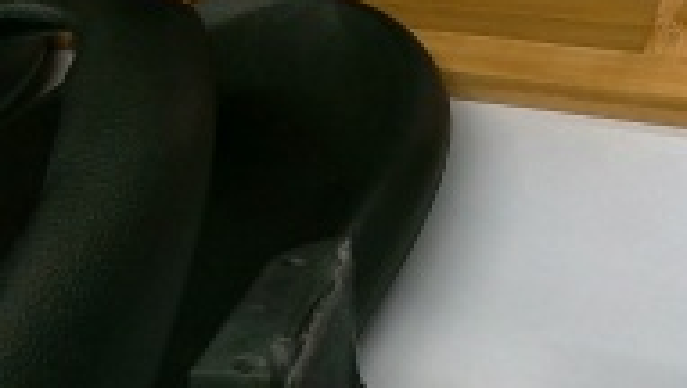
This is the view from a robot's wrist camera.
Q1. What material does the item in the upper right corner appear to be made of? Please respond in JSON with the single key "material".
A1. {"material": "wood"}

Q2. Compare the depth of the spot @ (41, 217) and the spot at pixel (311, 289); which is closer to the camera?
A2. The spot at pixel (311, 289)

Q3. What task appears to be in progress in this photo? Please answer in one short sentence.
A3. The task cannot be determined with certainty, but the camera is held close to a dark, curved object, possibly in order to handle it.

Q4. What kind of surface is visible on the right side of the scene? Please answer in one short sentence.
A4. A plain, smooth white surface is visible there.

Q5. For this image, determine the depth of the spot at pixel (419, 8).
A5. 0.261 m

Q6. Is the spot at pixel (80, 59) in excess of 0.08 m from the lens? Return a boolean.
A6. True

